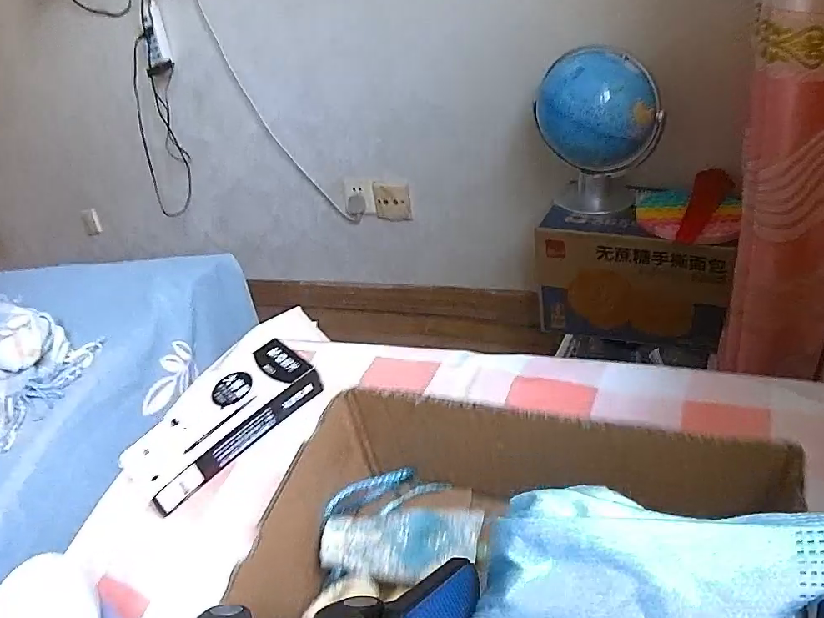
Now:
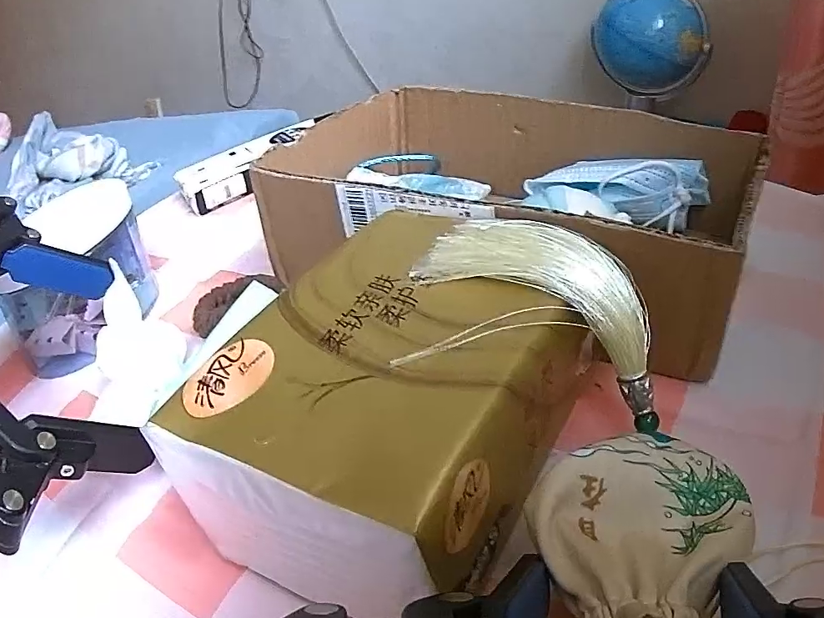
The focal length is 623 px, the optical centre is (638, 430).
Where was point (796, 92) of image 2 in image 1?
[770, 184]
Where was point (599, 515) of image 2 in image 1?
out of view
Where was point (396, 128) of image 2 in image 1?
[353, 435]
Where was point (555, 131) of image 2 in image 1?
[544, 444]
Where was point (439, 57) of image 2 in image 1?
[372, 146]
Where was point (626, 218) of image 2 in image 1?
hidden
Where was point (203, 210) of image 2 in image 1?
[162, 512]
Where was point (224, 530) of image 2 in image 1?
out of view
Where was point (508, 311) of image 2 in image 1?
out of view
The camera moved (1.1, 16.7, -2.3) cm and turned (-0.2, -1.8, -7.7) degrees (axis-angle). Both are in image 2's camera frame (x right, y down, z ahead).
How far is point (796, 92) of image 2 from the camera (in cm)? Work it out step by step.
Same point in image 1: (770, 184)
Lens distortion: too large to triangulate
Estimated depth: about 69.7 cm
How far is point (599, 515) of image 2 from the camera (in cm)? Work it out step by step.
Same point in image 1: out of view, so can't triangulate
Estimated depth: about 13.0 cm
